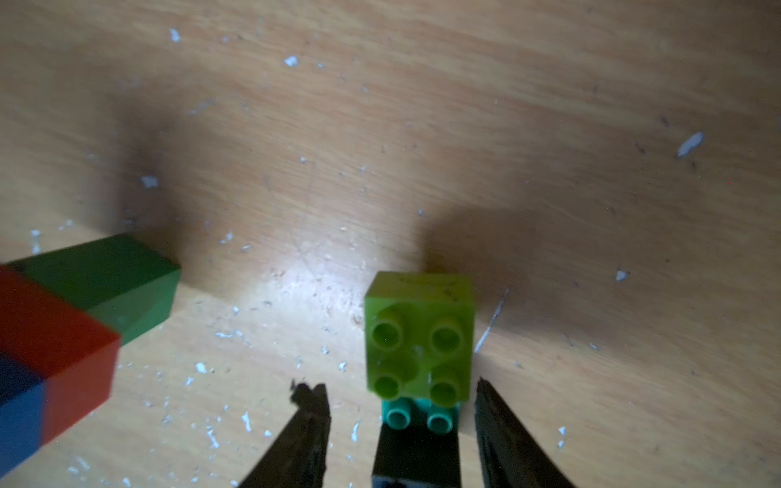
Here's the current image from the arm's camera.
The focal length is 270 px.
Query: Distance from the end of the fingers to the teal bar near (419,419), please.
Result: 2.0cm
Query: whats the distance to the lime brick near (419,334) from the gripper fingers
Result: 3.2cm
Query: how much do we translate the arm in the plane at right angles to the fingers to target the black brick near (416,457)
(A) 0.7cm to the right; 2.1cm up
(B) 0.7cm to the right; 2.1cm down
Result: B
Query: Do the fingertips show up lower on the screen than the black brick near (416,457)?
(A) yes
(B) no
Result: B
